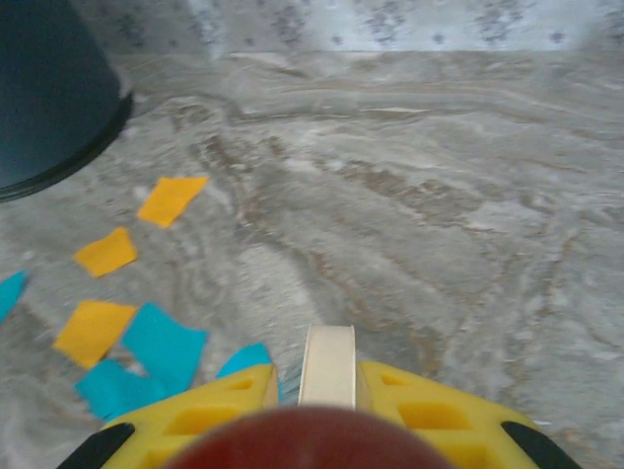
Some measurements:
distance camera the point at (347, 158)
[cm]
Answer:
35.4cm
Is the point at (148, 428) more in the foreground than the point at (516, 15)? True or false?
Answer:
true
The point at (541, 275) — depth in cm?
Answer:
25.6cm
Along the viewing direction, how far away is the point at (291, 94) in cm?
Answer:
43.0cm
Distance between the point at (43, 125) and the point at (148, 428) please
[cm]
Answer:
41.3cm
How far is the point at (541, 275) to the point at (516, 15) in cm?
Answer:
28.4cm
